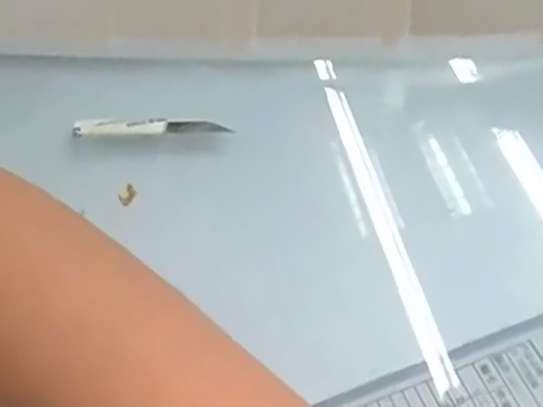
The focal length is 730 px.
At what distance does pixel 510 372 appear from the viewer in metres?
0.279

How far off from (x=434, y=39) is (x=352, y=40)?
43mm

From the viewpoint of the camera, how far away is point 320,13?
39.1 cm

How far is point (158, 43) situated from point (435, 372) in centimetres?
24.3

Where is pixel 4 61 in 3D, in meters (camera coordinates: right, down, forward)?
(-0.160, -0.085, 0.437)

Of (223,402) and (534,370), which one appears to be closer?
(223,402)

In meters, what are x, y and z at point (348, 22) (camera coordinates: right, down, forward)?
(0.041, -0.096, 0.387)

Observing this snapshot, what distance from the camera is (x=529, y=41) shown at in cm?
37.5

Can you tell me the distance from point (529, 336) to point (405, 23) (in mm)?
172

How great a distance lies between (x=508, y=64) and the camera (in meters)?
0.374

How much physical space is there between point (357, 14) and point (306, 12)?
0.028 m

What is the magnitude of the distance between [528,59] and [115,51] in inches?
8.88

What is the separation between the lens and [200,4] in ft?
1.335

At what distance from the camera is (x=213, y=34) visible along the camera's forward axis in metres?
0.411

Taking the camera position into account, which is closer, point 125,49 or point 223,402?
point 223,402

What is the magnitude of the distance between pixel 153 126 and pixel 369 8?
12.9 centimetres

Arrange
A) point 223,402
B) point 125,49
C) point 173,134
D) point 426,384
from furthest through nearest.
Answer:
point 125,49
point 173,134
point 426,384
point 223,402

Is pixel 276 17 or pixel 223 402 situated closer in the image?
pixel 223 402

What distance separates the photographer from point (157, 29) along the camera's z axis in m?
0.418

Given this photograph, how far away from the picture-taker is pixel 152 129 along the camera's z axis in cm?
37.0

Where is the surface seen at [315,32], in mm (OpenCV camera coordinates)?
(24, -92, 396)

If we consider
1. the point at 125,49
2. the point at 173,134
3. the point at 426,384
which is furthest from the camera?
the point at 125,49

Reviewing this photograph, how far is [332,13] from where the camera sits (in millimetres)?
390
